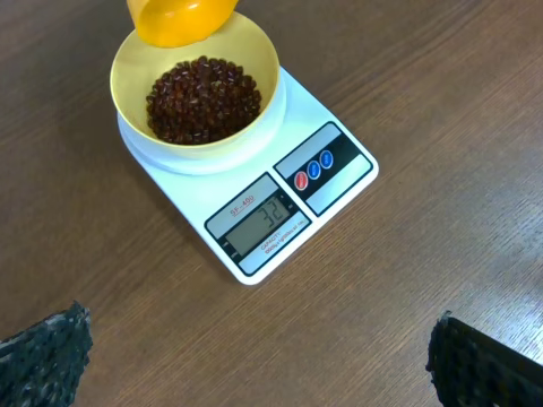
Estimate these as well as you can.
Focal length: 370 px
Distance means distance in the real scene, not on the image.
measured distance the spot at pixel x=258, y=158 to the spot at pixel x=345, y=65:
145 mm
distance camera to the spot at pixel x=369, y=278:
298 mm
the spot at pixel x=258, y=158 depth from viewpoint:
304 mm
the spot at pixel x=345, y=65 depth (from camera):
365 mm
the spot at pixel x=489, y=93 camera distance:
358 mm
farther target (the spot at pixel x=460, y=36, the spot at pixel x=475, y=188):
The spot at pixel x=460, y=36
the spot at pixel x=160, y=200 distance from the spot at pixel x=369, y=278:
187 mm
